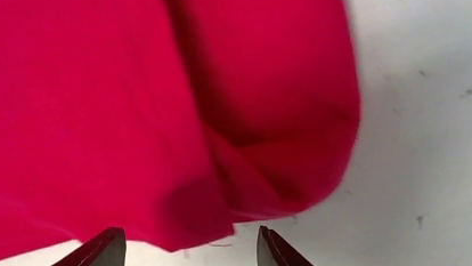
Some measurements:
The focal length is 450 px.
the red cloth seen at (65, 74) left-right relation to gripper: left
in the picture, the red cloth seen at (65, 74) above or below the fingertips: above
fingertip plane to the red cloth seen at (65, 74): 3 in
